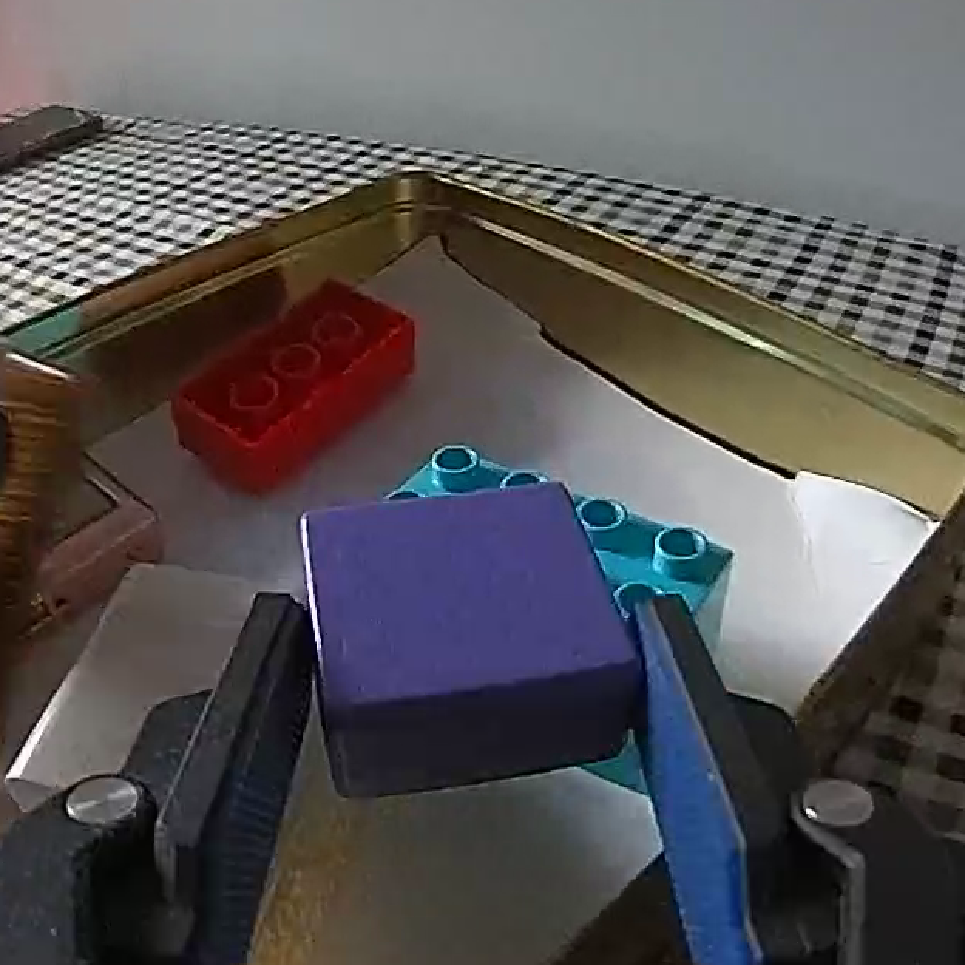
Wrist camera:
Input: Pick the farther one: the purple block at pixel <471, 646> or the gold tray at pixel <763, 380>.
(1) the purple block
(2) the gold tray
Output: 2
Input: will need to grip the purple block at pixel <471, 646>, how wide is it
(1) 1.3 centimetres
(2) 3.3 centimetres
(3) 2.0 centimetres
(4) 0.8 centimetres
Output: 2
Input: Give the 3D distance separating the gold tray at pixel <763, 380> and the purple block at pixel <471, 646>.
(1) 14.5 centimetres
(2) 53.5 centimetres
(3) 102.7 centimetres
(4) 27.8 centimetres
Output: 1
